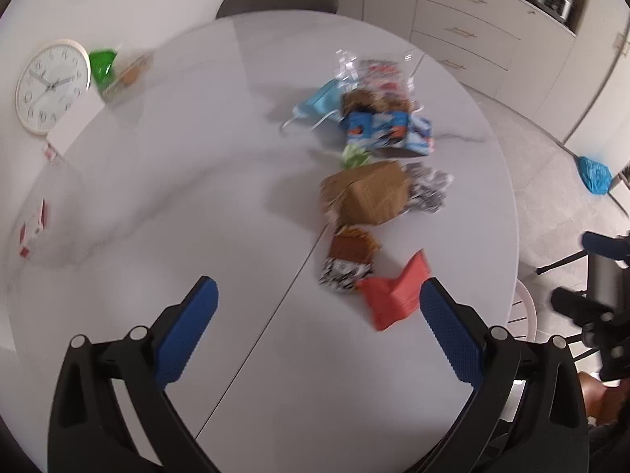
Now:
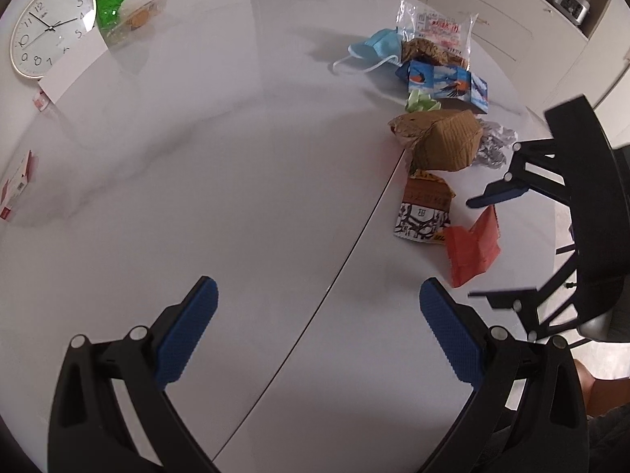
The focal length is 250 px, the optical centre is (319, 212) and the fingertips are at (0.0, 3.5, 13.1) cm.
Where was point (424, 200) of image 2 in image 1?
[345, 255]
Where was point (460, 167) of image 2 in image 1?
[384, 220]
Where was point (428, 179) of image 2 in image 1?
[350, 235]
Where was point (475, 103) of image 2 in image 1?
[412, 148]
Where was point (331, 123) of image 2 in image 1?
[275, 187]
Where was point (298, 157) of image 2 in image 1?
[247, 221]
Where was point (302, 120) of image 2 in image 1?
[252, 186]
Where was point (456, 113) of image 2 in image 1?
[379, 168]
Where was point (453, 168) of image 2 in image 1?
[375, 222]
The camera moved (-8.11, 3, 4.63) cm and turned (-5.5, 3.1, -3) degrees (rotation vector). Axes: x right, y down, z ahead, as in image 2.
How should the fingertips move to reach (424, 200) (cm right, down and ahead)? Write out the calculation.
In image 1: (345, 255)
Lens distortion: small
With the camera's turn undone = (345, 255) rotated by (5.5, -3.1, 3) degrees = (330, 231)
Shift in x = 330 - 424 = -94 px
Pixels from centre = 330 - 319 = 11 px
Depth = (focal length * move right - pixels from centre * move ahead) / shift = (250 * (-8.11) - 11 * 4.63) / (-94) = (-2027.5 - 50.93) / (-94) = -2078.43 / (-94) = 22.1 cm
Right of the camera: about 9.9 cm
Down from the camera: about -1.1 cm
Offset = (right, down, depth) - fingertips = (9.9, -1.1, 22.1) - (0.0, 3.5, 13.1) = (9.9, -4.6, 9.0) cm
Is that point where the fingertips would close? no
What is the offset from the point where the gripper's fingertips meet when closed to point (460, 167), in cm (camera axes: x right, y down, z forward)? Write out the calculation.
In image 1: (384, 220)
Lens distortion: too large to triangulate
Depth by eye: about 20.7 cm
Right of the camera: about 13.5 cm
Down from the camera: about -4.2 cm
Offset = (right, down, depth) - fingertips = (13.5, -4.2, 20.7) - (0.0, 3.5, 13.1) = (13.5, -7.7, 7.6) cm
Is that point where the fingertips would close? no
